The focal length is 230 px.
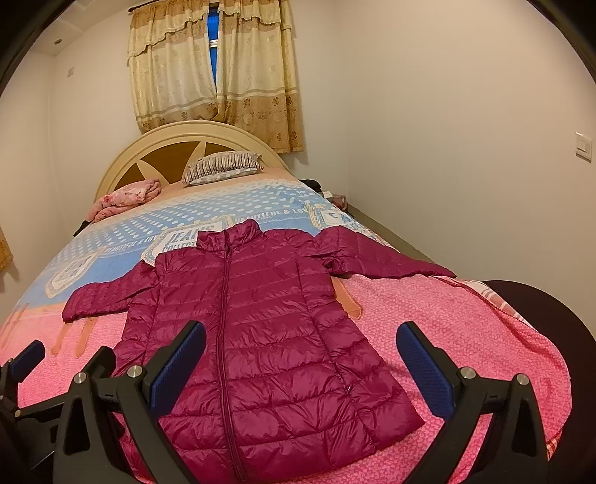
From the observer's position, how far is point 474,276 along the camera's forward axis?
1.03m

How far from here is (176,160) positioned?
163.6 centimetres

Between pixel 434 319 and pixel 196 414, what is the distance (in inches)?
14.98

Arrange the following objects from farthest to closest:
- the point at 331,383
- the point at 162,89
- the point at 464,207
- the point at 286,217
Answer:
the point at 162,89
the point at 464,207
the point at 286,217
the point at 331,383

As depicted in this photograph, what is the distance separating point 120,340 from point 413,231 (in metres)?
1.69

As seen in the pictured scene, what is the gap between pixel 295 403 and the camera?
0.24m

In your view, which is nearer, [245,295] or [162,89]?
[245,295]

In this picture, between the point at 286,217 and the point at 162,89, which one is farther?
the point at 162,89

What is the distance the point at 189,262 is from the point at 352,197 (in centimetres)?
196.3

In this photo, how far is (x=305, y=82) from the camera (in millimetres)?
1658

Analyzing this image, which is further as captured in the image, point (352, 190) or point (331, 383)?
point (352, 190)

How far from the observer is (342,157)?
2103 millimetres

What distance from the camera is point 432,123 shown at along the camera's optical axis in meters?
1.01

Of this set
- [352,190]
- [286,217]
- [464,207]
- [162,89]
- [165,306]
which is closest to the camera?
[165,306]

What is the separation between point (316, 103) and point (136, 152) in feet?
5.51

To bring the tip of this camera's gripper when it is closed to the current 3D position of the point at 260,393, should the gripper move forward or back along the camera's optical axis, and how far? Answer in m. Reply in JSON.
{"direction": "forward", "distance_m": 0.119}

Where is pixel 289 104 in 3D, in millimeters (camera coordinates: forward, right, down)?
(1690, -86, -1315)

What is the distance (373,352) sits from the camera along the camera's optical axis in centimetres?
27.5

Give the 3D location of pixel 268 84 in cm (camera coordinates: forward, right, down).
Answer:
(156.5, -27.1, -147.4)

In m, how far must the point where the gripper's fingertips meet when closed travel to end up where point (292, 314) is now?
0.24

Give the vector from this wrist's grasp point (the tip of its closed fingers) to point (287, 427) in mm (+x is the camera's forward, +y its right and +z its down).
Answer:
(81, -15, 162)

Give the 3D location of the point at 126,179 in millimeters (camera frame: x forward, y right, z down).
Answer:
(1538, -1548, -681)

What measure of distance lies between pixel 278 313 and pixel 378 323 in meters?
0.17

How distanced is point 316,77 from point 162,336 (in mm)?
2258

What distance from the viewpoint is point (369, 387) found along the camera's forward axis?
0.24 m

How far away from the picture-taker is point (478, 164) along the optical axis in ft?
2.69

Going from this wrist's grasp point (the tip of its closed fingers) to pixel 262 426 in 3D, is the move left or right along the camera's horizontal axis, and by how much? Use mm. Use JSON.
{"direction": "left", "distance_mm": 44}
